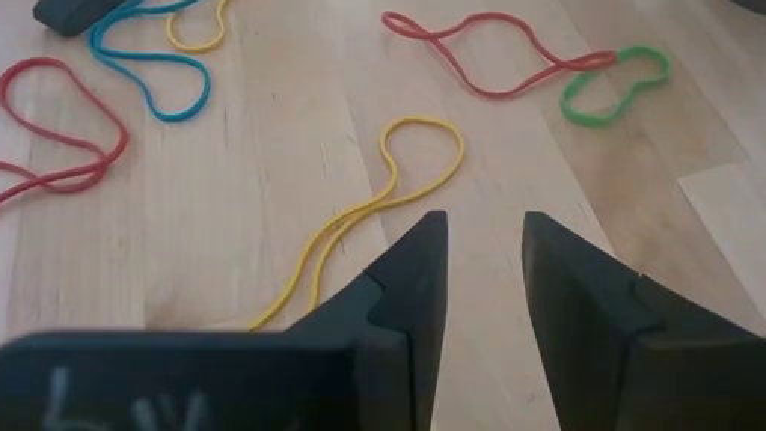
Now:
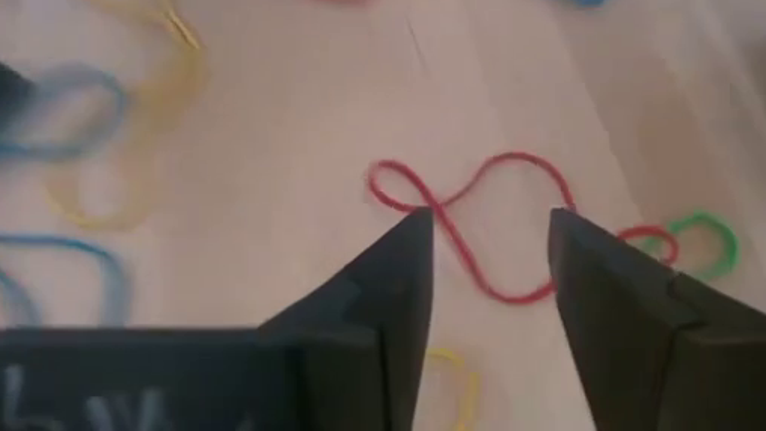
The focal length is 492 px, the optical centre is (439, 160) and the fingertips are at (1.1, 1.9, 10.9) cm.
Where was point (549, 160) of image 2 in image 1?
[518, 17]
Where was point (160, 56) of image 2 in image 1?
out of view
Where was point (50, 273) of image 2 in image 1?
[160, 74]
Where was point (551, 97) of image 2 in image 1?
out of view
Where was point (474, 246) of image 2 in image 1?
[462, 62]
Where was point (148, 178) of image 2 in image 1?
[226, 25]
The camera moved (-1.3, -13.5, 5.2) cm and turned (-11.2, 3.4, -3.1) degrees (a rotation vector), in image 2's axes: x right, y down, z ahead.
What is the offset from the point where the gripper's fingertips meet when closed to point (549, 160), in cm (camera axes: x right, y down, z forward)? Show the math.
Same point in image 1: (518, 17)
Lens distortion: small
Corrected for the turn = (518, 17) rotated by (11.2, -3.4, 3.1) degrees = (504, -89)
Disparity in y = -89 - 160 = -249 px
Pixels from centre = -89 - 160 = -249 px
Depth = (focal length * move down - pixels from centre * move ahead) / disparity = (492 * (-13.5) - (-249) * 5.2) / (-249) = (-6642 - (-1294.8)) / (-249) = -5347.2 / (-249) = 21.5 cm
Right of the camera = (x - centre x) * depth / focal length = (549 - 439) * 21.5 / 492 = 4.8 cm
Down from the camera = (y - centre y) * depth / focal length = (160 - 160) * 21.5 / 492 = 0.0 cm
From the fingertips = (right, down, depth) - fingertips = (4.8, 0.0, 21.5) - (1.1, 1.9, 10.9) = (3.7, -1.9, 10.6) cm
If I closed now, would that point be between the fingertips? no
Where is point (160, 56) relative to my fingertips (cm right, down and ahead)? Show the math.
Same point in image 1: out of view, so can't triangulate
Depth by eye: about 20.3 cm
Right of the camera = (x - centre x) * depth / focal length = (160 - 439) * 20.3 / 492 = -11.5 cm
Down from the camera = (y - centre y) * depth / focal length = (56 - 160) * 20.3 / 492 = -4.3 cm
From the fingertips = (right, down, depth) - fingertips = (-11.5, -4.3, 20.3) - (1.1, 1.9, 10.9) = (-12.6, -6.2, 9.4) cm
If I closed now, would that point be between the fingertips? no
